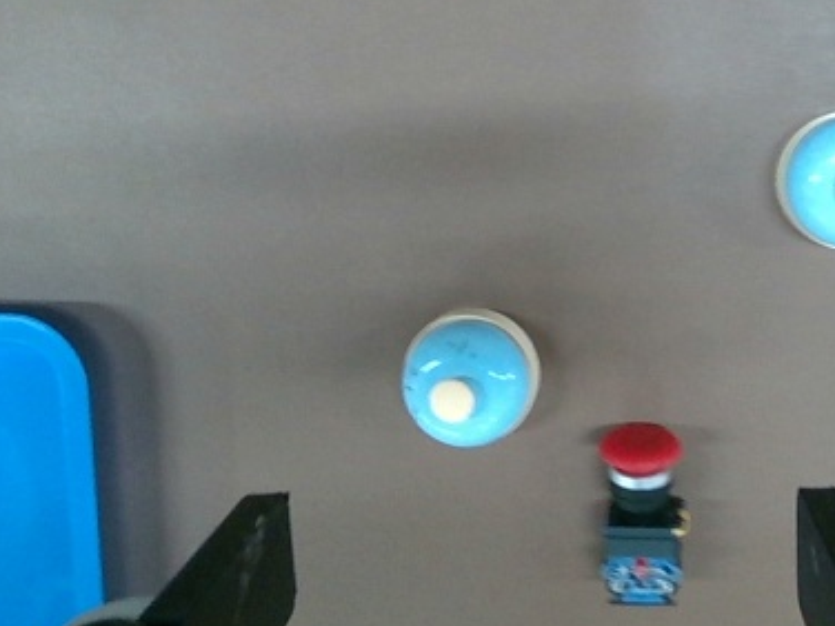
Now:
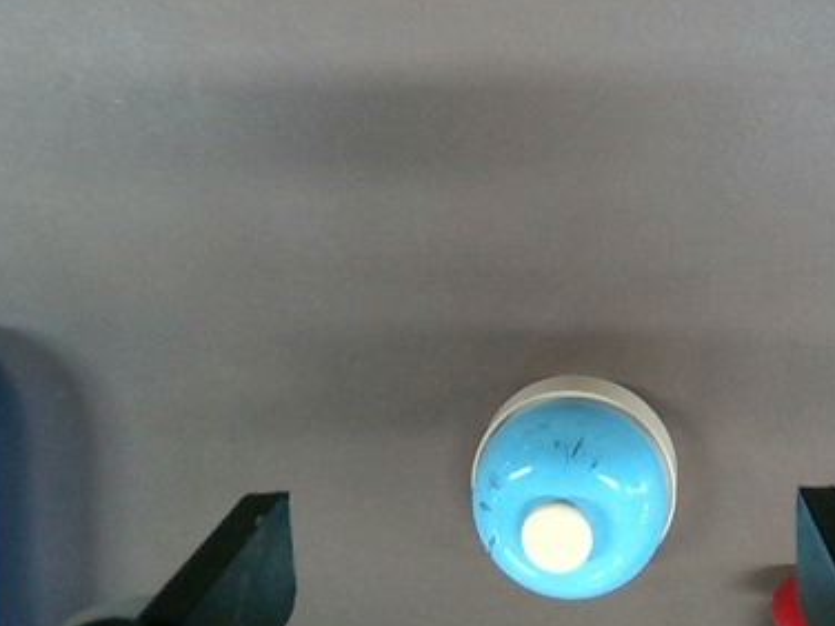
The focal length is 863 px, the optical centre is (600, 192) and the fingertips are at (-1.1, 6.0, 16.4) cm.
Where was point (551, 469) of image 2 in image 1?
[448, 360]
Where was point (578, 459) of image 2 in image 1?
[464, 353]
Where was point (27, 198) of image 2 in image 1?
[105, 215]
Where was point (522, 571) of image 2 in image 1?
[433, 425]
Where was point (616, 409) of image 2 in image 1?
[492, 325]
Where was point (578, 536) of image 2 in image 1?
[464, 399]
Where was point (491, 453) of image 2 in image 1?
[413, 356]
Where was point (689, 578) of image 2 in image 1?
[549, 435]
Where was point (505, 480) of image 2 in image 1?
[421, 370]
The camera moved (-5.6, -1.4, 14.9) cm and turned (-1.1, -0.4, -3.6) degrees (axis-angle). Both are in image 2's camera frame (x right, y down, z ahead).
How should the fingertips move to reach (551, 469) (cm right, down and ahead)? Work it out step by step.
Match in image 1: (448, 360)
Lens distortion: small
Without the rotation = (448, 360) rotated by (1.1, 0.4, 3.6) degrees = (445, 333)
Parallax in y = 333 - 469 = -136 px
Pixels from centre = 333 - 192 = 141 px
Depth = (focal length * move down - pixels from centre * move ahead) / parallax = (863 * (-1.4) - 141 * 14.9) / (-136) = (-1208.2 - 2100.9) / (-136) = -3309.1 / (-136) = 24.3 cm
Right of the camera = (x - centre x) * depth / focal length = (551 - 600) * 24.3 / 863 = -1.4 cm
Down from the camera = (y - centre y) * depth / focal length = (469 - 192) * 24.3 / 863 = 7.8 cm
From the fingertips = (right, down, depth) - fingertips = (-1.4, 7.8, 24.3) - (-1.1, 6.0, 16.4) = (-0.3, 1.8, 7.9) cm
Is that point where the fingertips would close? no
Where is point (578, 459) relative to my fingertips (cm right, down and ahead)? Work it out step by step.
Match in image 1: (464, 353)
Lens distortion: small
Without the rotation = (464, 353) rotated by (1.1, 0.4, 3.6) degrees = (461, 327)
Parallax in y = 327 - 459 = -132 px
Pixels from centre = 327 - 192 = 135 px
Depth = (focal length * move down - pixels from centre * move ahead) / parallax = (863 * (-1.4) - 135 * 14.9) / (-132) = (-1208.2 - 2011.5) / (-132) = -3219.7 / (-132) = 24.4 cm
Right of the camera = (x - centre x) * depth / focal length = (578 - 600) * 24.4 / 863 = -0.6 cm
Down from the camera = (y - centre y) * depth / focal length = (459 - 192) * 24.4 / 863 = 7.5 cm
From the fingertips = (right, down, depth) - fingertips = (-0.6, 7.5, 24.4) - (-1.1, 6.0, 16.4) = (0.5, 1.5, 8.0) cm
Is that point where the fingertips would close? no
